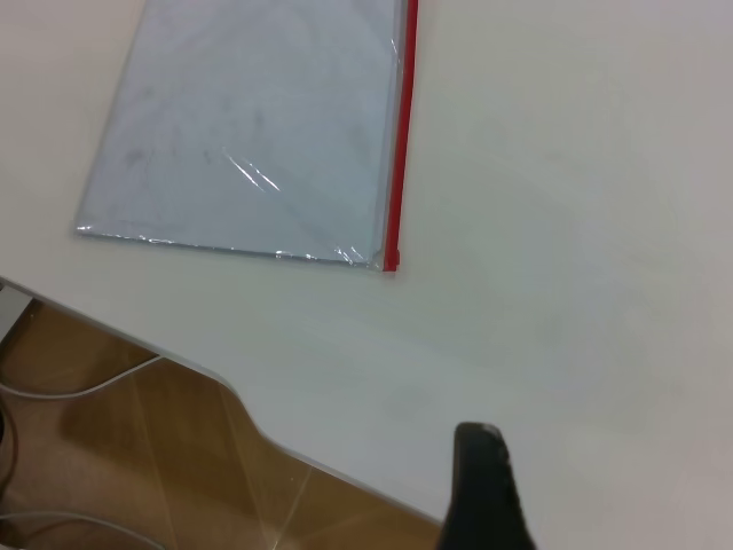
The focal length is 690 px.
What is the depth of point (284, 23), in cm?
59.2
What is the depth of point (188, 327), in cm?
47.9
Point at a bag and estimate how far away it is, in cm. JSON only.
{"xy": [263, 126], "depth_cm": 54.9}
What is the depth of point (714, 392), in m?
0.47
